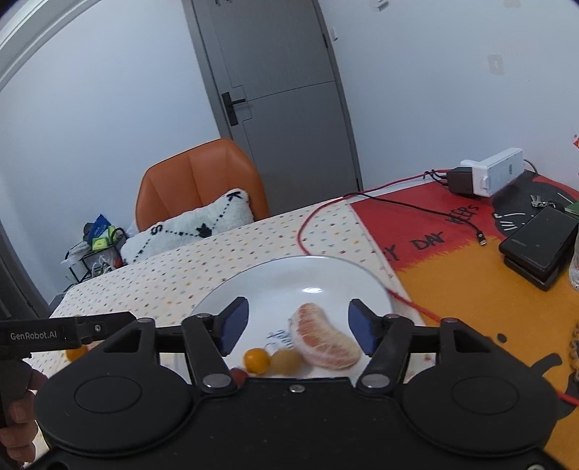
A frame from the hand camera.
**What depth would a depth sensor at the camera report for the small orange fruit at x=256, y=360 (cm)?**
21.4 cm

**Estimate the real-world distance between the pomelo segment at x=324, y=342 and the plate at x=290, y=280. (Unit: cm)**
10.4 cm

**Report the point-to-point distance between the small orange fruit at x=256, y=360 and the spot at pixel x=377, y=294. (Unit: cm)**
12.3 cm

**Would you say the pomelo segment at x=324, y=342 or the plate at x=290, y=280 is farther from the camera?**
The plate

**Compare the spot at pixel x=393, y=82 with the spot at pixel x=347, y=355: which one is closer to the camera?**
The spot at pixel x=347, y=355

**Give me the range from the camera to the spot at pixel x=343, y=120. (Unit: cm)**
176.4 cm

